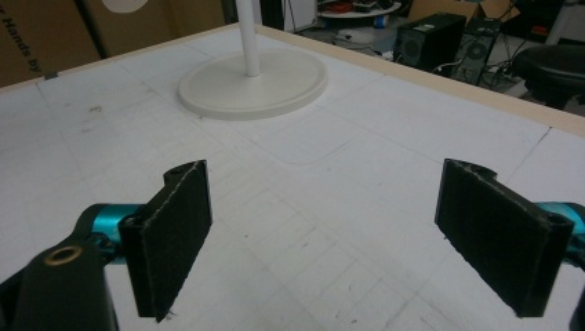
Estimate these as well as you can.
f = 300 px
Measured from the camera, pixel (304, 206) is 242 mm away.
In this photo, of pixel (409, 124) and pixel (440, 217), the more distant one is pixel (409, 124).
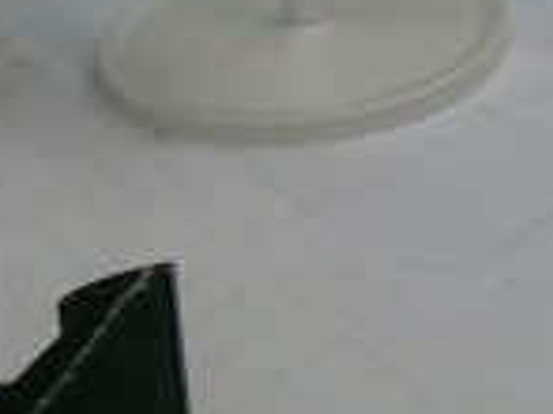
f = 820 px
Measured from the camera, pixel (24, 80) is 443 mm away.
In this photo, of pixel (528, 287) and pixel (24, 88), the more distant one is pixel (24, 88).
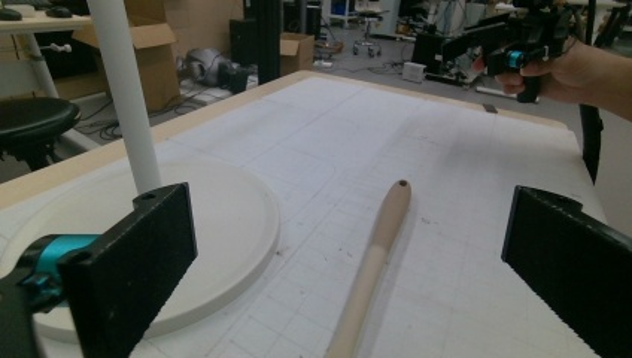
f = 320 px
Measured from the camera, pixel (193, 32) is 2668 mm away.
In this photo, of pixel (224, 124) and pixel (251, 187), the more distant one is pixel (224, 124).
